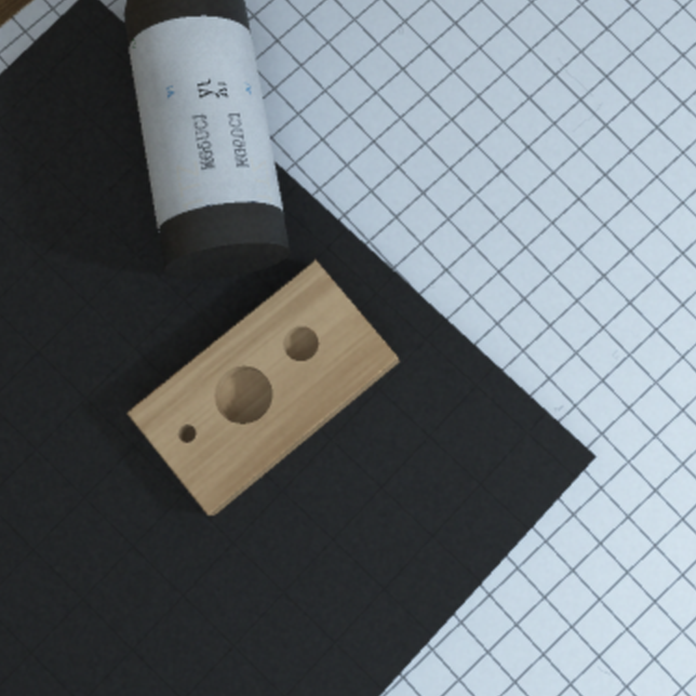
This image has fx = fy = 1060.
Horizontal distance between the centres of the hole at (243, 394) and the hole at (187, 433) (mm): 25
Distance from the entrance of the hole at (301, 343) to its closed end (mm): 8
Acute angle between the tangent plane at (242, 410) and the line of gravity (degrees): 89
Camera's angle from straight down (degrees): 9
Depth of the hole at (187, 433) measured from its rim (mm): 9
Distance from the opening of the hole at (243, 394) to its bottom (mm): 11
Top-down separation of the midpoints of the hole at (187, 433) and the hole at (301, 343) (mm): 53
